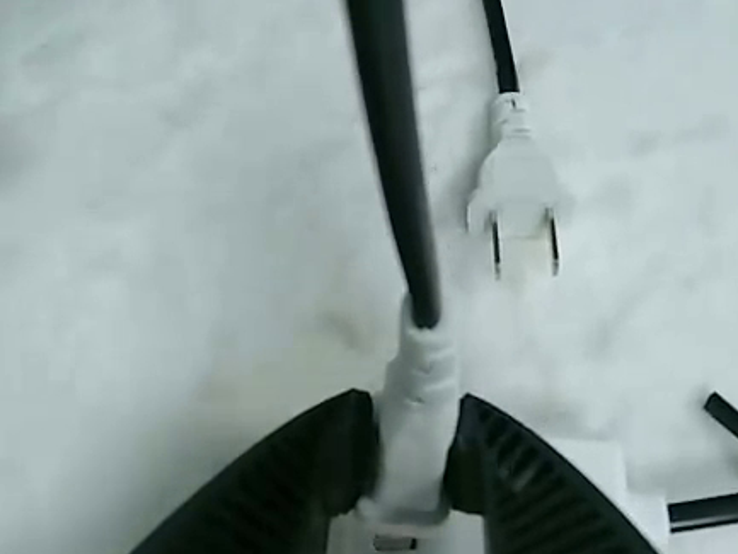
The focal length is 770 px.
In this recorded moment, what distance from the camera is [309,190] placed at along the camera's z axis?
189 mm

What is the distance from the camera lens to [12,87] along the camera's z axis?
8.30 inches

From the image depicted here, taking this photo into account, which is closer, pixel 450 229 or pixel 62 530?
pixel 62 530

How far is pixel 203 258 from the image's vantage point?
182 millimetres

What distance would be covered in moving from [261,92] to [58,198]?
56 millimetres

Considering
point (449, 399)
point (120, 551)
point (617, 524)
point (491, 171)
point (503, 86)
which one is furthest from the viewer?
point (503, 86)

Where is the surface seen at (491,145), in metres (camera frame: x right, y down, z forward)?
(0.030, -0.032, 0.188)

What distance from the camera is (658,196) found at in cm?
18.2

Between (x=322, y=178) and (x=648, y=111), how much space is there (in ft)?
0.280

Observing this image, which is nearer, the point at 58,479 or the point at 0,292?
the point at 58,479

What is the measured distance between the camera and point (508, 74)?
200 mm

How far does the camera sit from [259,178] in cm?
19.2

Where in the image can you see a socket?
(609, 483)

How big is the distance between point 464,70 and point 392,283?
67mm

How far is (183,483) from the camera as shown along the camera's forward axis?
0.155 meters

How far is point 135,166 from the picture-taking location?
19.6 cm

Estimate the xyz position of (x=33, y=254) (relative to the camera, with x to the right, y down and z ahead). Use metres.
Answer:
(-0.076, -0.005, 0.185)

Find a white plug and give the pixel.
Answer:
[415,380]

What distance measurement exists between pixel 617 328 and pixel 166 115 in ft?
0.406
